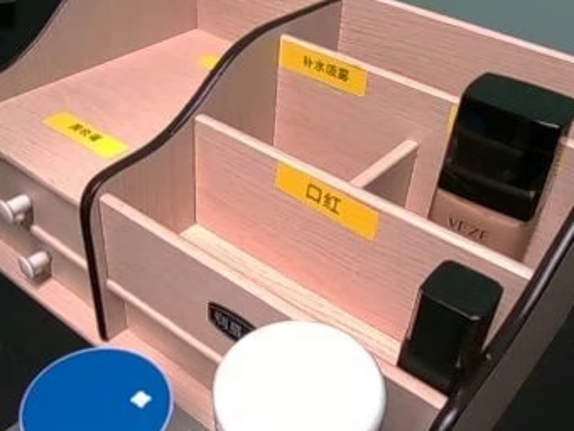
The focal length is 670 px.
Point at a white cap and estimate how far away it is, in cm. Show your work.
Pixel: (297, 389)
Endpoints: (216, 420), (380, 420)
Span in pixels = 380 - 216 = 164 px
True span ≈ 3.0 cm
Distance = focal length * true span / span in pixels = 670 * 3.0 / 164 = 12.3 cm
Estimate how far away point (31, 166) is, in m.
0.298
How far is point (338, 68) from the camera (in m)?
0.306
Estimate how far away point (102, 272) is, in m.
0.295
